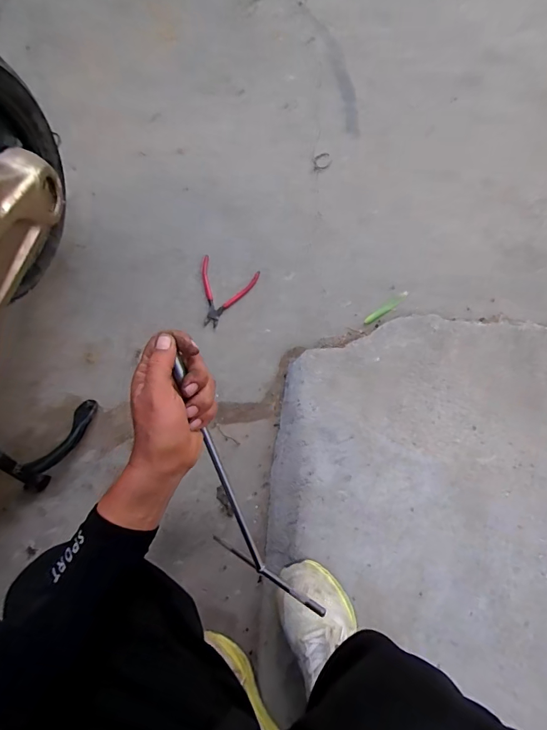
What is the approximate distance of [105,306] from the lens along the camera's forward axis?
2.577ft

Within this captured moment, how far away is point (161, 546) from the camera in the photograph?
68.7 centimetres

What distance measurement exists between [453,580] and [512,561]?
9.9cm

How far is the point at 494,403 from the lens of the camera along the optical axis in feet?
2.290

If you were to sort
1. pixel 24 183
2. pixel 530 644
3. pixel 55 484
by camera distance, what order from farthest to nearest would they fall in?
pixel 55 484, pixel 530 644, pixel 24 183

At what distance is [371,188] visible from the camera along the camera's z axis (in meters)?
0.847

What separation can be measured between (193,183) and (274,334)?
1.209ft

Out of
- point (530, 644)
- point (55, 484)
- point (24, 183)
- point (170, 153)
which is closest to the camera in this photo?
point (24, 183)

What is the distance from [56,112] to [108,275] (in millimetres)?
341

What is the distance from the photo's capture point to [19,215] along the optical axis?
52.2cm

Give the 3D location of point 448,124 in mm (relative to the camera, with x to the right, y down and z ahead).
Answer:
(377, -518, 859)

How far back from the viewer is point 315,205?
84.3 centimetres

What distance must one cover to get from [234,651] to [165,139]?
97.5 centimetres

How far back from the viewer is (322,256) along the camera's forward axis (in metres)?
0.812

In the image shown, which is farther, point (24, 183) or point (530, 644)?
point (530, 644)

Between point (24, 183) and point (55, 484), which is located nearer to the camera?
point (24, 183)

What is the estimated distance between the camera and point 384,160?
861 millimetres

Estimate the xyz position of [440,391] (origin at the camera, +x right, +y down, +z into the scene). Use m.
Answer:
(0.297, 0.047, 0.708)

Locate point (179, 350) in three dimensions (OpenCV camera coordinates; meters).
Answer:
(-0.087, -0.013, 0.369)

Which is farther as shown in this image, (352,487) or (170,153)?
(170,153)

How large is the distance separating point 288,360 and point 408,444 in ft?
0.874

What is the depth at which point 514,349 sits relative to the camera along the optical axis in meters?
0.728

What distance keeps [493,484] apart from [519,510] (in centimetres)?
5.7
